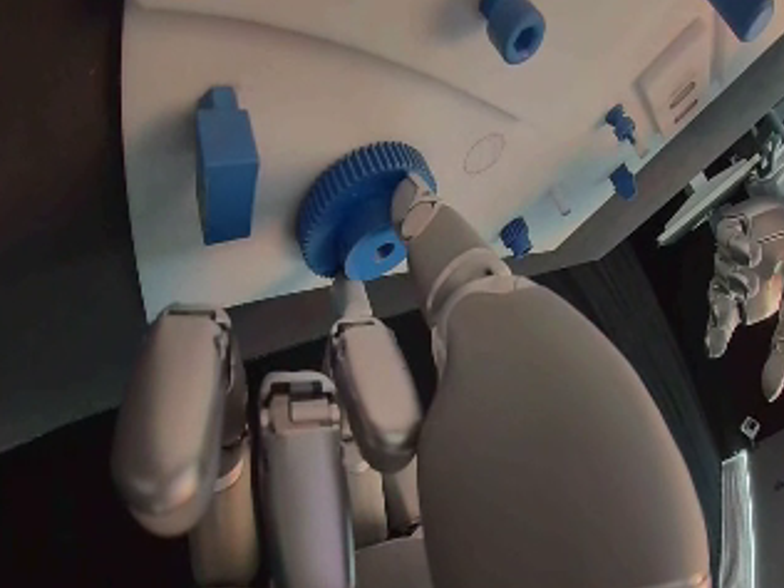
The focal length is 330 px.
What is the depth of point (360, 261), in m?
0.129
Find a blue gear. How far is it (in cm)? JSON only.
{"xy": [360, 209], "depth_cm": 11.7}
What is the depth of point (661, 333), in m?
2.175
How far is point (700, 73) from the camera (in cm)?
16.0
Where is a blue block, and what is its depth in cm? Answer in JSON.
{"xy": [227, 160], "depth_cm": 5.7}
